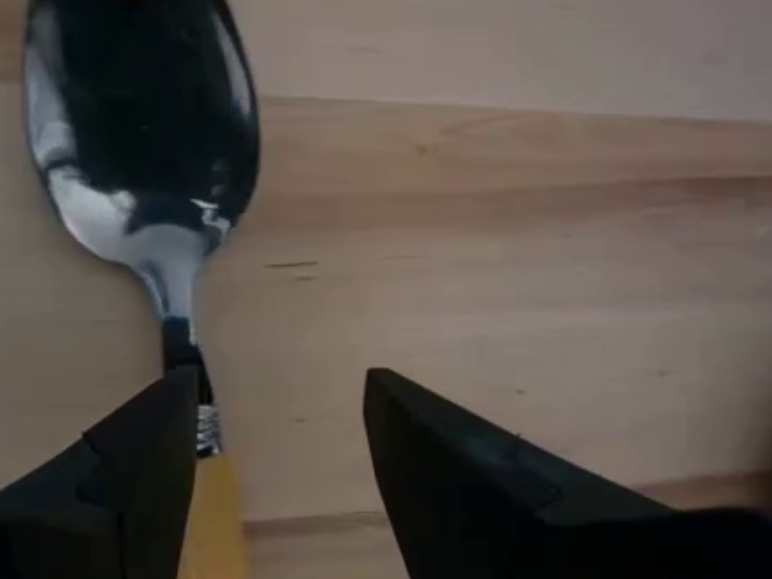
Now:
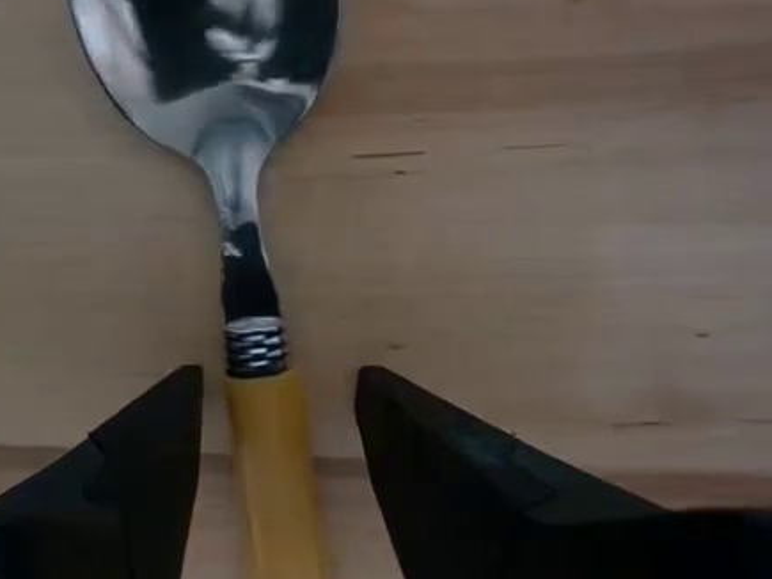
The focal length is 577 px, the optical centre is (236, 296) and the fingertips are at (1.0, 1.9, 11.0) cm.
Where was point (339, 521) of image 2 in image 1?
[266, 576]
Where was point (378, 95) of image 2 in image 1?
[283, 218]
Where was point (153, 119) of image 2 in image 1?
[96, 242]
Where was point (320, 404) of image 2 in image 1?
[244, 477]
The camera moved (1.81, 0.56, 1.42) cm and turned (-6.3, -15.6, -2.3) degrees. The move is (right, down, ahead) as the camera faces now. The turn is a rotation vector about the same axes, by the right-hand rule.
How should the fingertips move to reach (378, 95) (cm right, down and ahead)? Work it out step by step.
Same point in image 1: (283, 218)
Lens distortion: small
With the camera's turn undone = (283, 218) rotated by (6.3, 15.6, 2.3) degrees = (457, 150)
Disparity in x = 457 - 378 = 79 px
Pixels from centre = 457 - 236 = 221 px
Depth = (focal length · move right - pixels from centre · move ahead) / disparity = (577 · 1.81 - 221 · 1.42) / 79 = (1044.37 - 313.82) / 79 = 730.55 / 79 = 9.2 cm
Right of the camera = (x - centre x) · depth / focal length = (378 - 236) · 9.2 / 577 = 2.3 cm
Down from the camera = (y - centre y) · depth / focal length = (95 - 296) · 9.2 / 577 = -3.2 cm
Offset = (right, down, depth) - fingertips = (2.3, -3.2, 9.2) - (1.0, 1.9, 11.0) = (1.3, -5.1, -1.8) cm
Between the fingers? no
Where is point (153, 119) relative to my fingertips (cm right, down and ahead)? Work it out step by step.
Same point in image 1: (96, 242)
Lens distortion: small
With the camera's turn undone = (96, 242) rotated by (6.3, 15.6, 2.3) degrees = (258, 177)
Disparity in x = 258 - 153 = 105 px
Pixels from centre = 258 - 236 = 22 px
Depth = (focal length · move right - pixels from centre · move ahead) / disparity = (577 · 1.81 - 22 · 1.42) / 105 = (1044.37 - 31.24) / 105 = 1013.13 / 105 = 9.6 cm
Right of the camera = (x - centre x) · depth / focal length = (153 - 236) · 9.6 / 577 = -1.4 cm
Down from the camera = (y - centre y) · depth / focal length = (119 - 296) · 9.6 / 577 = -2.9 cm
Offset = (right, down, depth) - fingertips = (-1.4, -2.9, 9.6) - (1.0, 1.9, 11.0) = (-2.4, -4.8, -1.4) cm
Between the fingers? no
